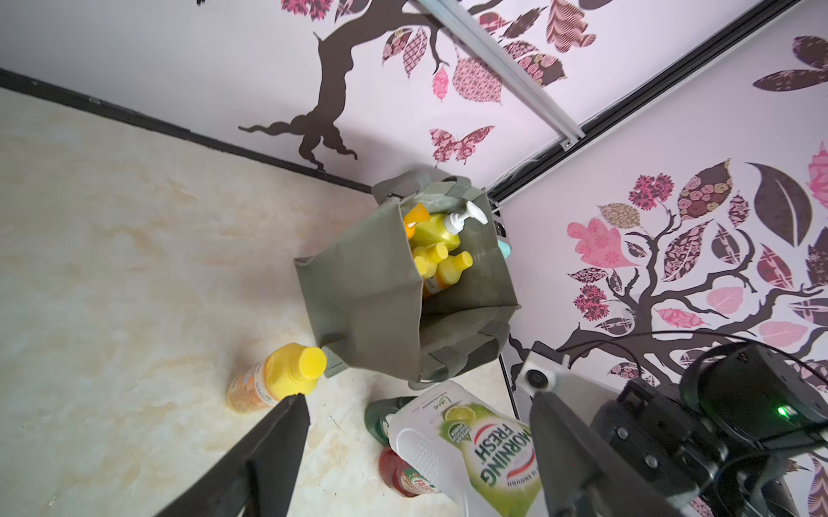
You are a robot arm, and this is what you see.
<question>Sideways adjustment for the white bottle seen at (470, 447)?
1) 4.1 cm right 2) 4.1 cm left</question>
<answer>1</answer>
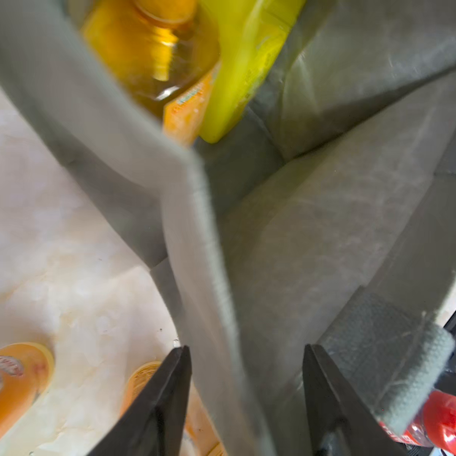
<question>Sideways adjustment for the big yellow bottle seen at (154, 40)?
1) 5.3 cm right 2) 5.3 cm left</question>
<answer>2</answer>
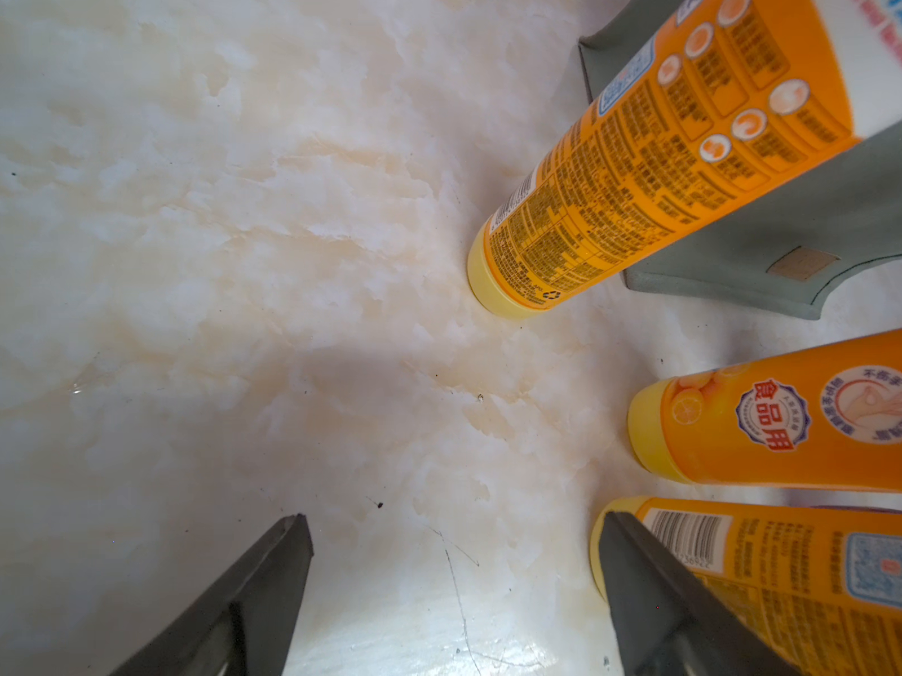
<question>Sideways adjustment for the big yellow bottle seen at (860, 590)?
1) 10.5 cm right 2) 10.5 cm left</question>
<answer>1</answer>
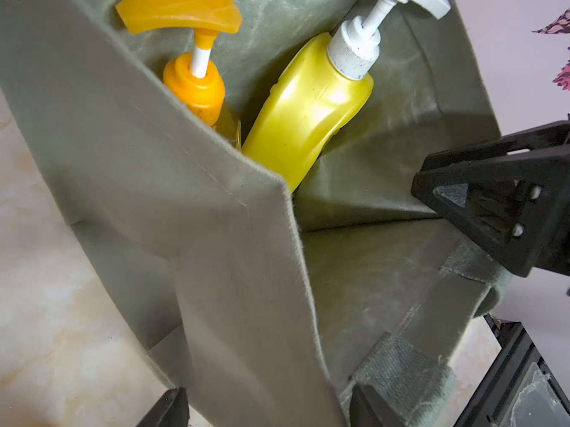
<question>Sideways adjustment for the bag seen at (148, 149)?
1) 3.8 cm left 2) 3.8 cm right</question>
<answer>1</answer>
